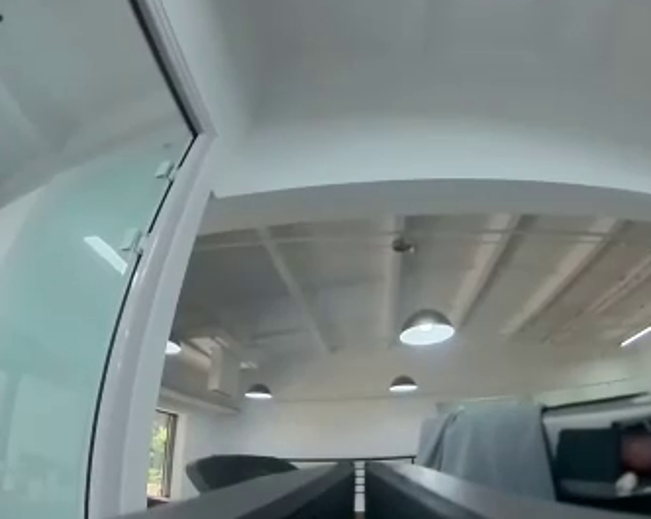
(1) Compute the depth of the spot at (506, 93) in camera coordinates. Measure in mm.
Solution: The spot at (506, 93) sits about 1543 millimetres away.
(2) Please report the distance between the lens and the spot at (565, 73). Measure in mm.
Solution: 1630 millimetres, roughly.
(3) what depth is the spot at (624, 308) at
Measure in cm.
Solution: It's 415.3 centimetres away.
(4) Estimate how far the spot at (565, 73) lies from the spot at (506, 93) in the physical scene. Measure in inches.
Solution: Close to 28.3 inches.
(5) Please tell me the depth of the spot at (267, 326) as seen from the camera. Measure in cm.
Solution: It's roughly 518.2 centimetres from the lens.
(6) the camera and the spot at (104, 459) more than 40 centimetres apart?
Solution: yes
